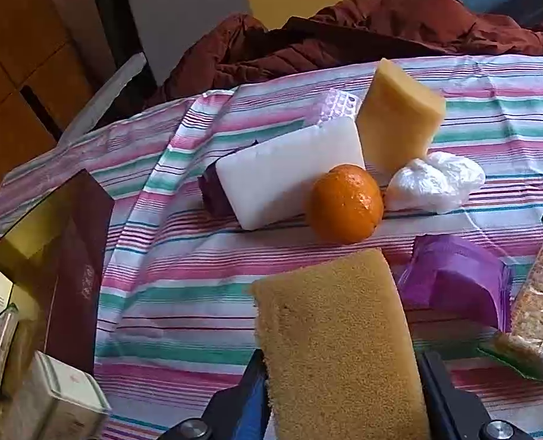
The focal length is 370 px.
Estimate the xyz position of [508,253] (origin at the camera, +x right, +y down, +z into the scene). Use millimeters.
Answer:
(144, 18, 191)

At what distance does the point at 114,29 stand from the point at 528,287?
4.326ft

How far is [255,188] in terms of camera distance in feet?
0.823

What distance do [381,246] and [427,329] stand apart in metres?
0.065

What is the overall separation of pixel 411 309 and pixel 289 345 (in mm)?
115

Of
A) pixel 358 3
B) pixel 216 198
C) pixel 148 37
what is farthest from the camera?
pixel 148 37

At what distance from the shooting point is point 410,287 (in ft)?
0.564

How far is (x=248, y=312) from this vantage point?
232 mm

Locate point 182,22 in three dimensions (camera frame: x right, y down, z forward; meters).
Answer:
(-0.280, -0.571, 0.934)

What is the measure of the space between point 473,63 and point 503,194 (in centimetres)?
20.4

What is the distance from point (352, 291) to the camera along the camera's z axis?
4.39 inches

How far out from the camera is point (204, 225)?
0.989 ft

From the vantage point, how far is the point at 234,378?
8.03 inches

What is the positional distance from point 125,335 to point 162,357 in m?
0.049

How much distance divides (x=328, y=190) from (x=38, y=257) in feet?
1.330

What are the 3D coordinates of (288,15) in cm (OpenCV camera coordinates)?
(2.0, -53.3, 84.8)

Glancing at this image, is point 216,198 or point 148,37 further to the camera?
point 148,37

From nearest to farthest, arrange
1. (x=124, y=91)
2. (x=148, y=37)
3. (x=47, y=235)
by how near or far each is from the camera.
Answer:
(x=47, y=235) < (x=148, y=37) < (x=124, y=91)

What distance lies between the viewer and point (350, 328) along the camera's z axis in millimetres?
103

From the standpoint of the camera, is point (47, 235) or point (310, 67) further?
point (310, 67)

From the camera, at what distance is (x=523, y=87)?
11.20 inches

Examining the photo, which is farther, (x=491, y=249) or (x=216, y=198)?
(x=216, y=198)

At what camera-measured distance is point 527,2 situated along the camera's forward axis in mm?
615
